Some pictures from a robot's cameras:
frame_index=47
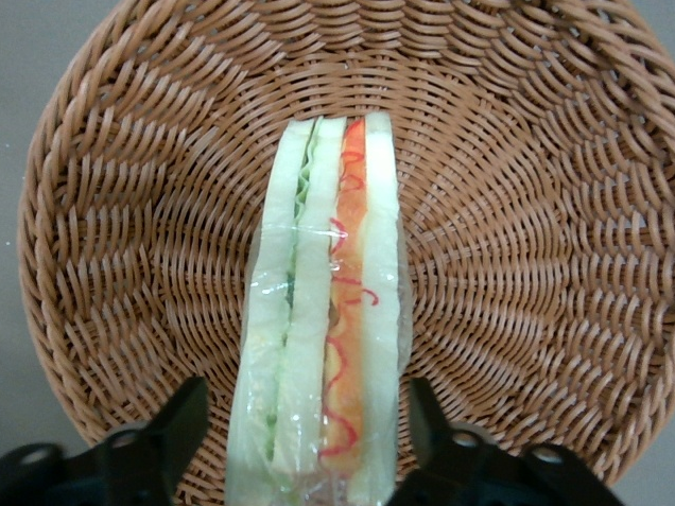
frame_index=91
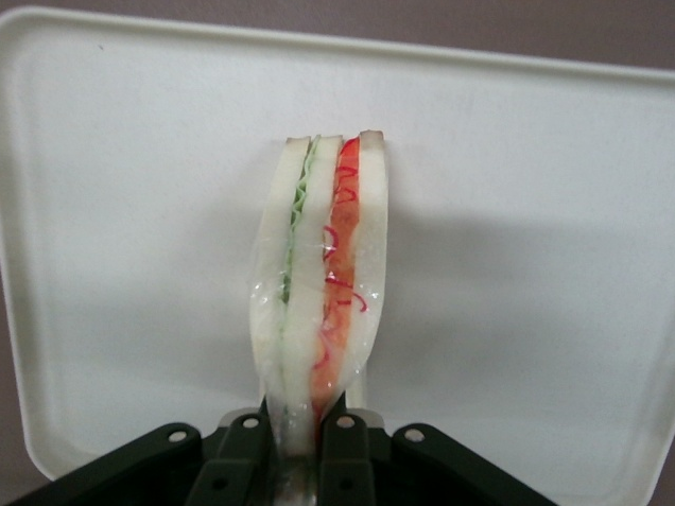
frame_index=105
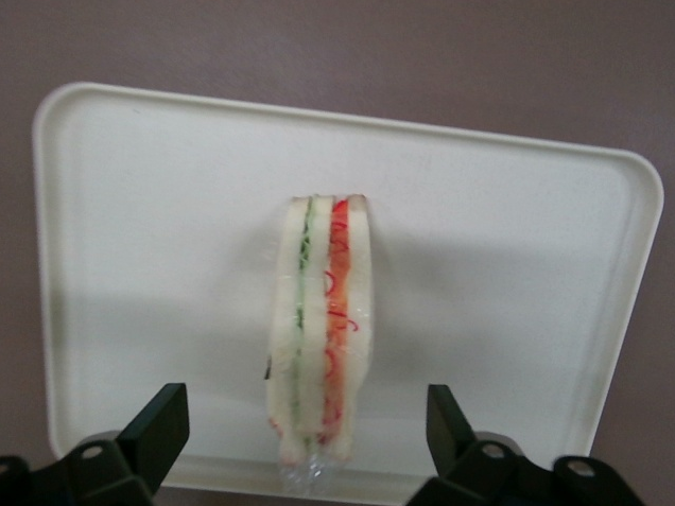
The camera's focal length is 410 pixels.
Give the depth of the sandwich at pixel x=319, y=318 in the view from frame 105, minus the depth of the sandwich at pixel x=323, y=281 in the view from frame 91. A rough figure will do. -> 6 cm
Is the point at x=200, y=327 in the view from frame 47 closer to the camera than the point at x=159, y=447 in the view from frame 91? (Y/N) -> N
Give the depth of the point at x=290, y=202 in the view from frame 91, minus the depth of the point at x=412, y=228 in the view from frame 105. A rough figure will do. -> -10 cm
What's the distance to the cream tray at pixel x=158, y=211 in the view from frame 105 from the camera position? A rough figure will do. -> 26 cm
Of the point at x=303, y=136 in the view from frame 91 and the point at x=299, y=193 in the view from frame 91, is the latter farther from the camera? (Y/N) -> N
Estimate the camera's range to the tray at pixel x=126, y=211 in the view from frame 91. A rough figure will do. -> 22 cm
